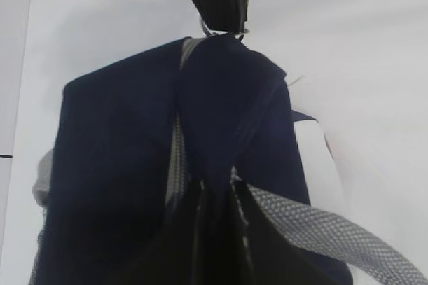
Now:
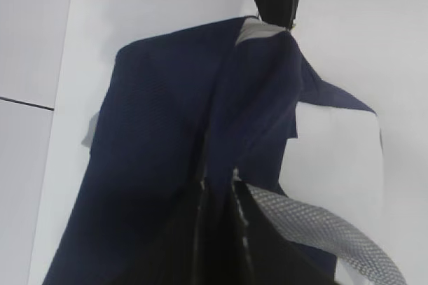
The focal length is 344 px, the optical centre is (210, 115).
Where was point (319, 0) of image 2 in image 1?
[263, 44]
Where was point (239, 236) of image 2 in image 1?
on the gripper
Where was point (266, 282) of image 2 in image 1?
on the gripper
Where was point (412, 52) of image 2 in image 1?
[354, 93]
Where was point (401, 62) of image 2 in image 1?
[345, 104]
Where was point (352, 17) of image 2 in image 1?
[296, 60]
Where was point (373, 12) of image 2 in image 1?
[315, 54]
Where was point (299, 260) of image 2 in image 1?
on the gripper
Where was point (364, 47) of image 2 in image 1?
[309, 89]
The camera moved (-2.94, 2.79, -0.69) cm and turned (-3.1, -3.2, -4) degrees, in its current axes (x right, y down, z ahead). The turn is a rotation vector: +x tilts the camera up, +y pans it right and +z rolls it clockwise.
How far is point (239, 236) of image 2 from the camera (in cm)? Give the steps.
Same point in image 1: it moves with the camera, so can't triangulate
Estimated depth ≈ 8.2 cm
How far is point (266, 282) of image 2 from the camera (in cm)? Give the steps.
Same point in image 1: it moves with the camera, so can't triangulate
Estimated depth ≈ 6.4 cm
